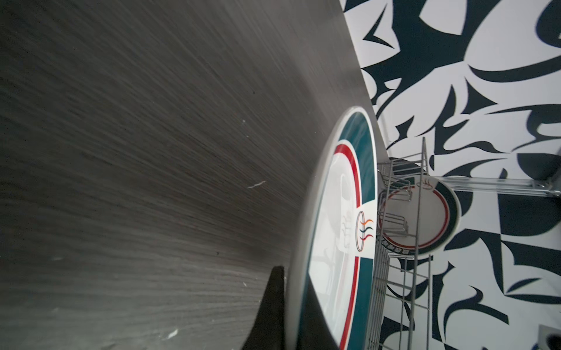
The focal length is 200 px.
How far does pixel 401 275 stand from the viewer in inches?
27.21

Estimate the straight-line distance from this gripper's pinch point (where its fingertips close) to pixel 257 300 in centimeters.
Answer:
12.7

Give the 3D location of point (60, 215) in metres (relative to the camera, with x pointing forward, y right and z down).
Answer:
(0.091, -0.106, 0.021)

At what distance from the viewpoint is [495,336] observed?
52.3cm

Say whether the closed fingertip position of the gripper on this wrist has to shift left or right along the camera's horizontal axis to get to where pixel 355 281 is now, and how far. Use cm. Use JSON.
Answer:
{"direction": "right", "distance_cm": 7.1}

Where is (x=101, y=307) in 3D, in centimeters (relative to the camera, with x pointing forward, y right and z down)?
(10.3, -9.8, 6.9)

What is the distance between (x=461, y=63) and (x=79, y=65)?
22.22 inches

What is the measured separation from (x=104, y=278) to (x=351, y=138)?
0.18 meters

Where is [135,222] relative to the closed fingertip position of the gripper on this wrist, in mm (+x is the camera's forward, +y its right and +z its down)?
(20, -88, -21)

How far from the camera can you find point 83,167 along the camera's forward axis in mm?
97

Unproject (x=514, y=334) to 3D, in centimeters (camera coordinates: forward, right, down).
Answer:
(50.8, 58.8, 41.0)

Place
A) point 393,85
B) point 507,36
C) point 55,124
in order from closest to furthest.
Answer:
point 55,124, point 507,36, point 393,85

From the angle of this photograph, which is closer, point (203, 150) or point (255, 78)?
point (203, 150)

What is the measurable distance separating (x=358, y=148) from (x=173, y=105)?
14.8cm

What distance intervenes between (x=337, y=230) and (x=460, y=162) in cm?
69.8

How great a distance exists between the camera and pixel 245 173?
7.01 inches

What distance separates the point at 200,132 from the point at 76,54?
6.8 centimetres

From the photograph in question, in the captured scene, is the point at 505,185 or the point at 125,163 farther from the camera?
the point at 505,185

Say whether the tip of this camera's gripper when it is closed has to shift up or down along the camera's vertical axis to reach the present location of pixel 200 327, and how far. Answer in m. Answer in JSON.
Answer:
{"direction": "down", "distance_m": 0.062}

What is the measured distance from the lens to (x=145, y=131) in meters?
0.12

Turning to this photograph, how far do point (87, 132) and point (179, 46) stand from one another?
74 millimetres

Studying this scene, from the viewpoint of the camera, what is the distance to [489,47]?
35.9 centimetres

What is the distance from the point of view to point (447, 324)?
1.900ft

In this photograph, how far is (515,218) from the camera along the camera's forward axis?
602mm

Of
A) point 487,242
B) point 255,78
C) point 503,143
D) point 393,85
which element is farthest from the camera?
point 487,242

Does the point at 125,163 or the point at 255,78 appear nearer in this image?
the point at 125,163

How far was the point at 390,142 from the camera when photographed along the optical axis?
657 mm
